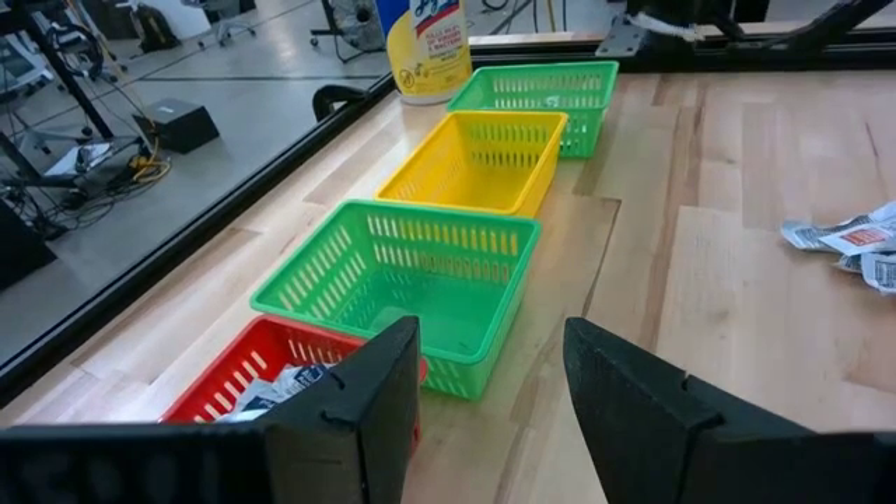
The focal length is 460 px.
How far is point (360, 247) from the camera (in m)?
0.346
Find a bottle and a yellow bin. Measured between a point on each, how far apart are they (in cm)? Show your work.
Bottle: at (424, 23), depth ≈ 53.5 cm
Yellow bin: at (480, 167), depth ≈ 44.3 cm
Difference in the image plane ≈ 19.9 cm
Depth difference = 53.5 - 44.3 = 9.2 cm
Distance = √(difference in the image plane² + depth difference²) = √(19.9² + 9.2²) = 21.9 cm
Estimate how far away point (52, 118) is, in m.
3.330
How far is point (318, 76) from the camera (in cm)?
354.9
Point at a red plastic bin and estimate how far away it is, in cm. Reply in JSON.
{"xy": [277, 342], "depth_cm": 26.2}
